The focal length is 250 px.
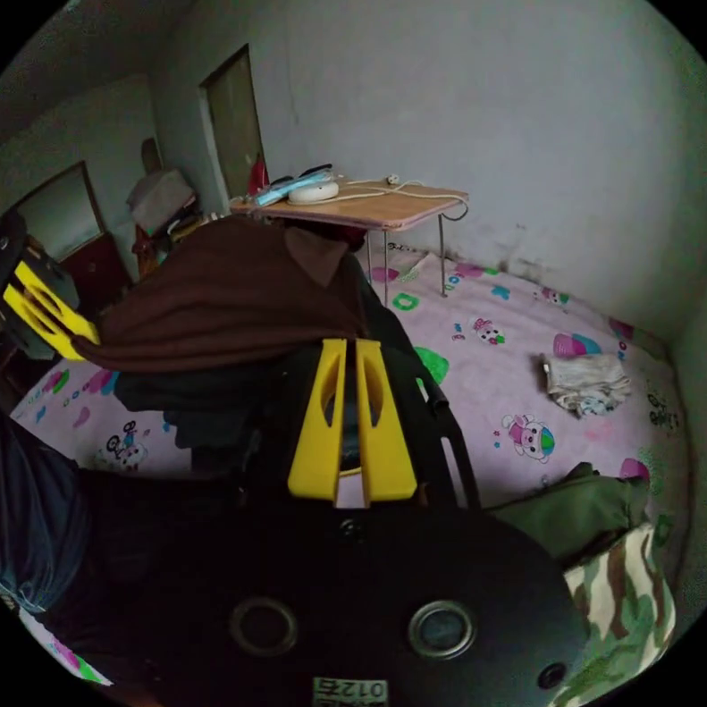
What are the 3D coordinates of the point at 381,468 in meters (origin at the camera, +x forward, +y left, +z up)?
(0.066, -0.008, -0.032)

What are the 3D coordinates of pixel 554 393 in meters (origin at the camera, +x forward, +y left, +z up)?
(0.471, -0.467, -0.102)

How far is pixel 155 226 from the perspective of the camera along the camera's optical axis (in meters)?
1.73

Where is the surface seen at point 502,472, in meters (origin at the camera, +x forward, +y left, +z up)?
(0.393, -0.276, -0.226)

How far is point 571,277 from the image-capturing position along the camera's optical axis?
689mm

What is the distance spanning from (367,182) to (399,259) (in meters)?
0.40

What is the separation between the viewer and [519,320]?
0.68m

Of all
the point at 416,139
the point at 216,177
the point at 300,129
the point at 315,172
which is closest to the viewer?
the point at 315,172

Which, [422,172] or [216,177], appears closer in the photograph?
[422,172]

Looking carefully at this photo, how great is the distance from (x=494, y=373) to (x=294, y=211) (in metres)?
0.60

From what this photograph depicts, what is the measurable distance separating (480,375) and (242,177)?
2.06m

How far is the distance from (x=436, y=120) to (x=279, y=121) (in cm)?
93.1

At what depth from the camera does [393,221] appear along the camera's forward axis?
0.36 meters

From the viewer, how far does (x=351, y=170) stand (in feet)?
3.23

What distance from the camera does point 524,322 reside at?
0.68 metres

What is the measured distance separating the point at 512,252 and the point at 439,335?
519mm

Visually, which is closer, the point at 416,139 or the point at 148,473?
the point at 148,473

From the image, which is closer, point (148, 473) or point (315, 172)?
point (148, 473)

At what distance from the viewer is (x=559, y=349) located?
585 mm

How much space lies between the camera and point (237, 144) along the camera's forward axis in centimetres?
131.6

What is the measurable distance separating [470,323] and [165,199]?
2.65 meters

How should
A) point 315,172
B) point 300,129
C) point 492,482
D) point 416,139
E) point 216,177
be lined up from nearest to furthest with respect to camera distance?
point 492,482
point 315,172
point 416,139
point 300,129
point 216,177

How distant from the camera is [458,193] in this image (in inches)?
21.55
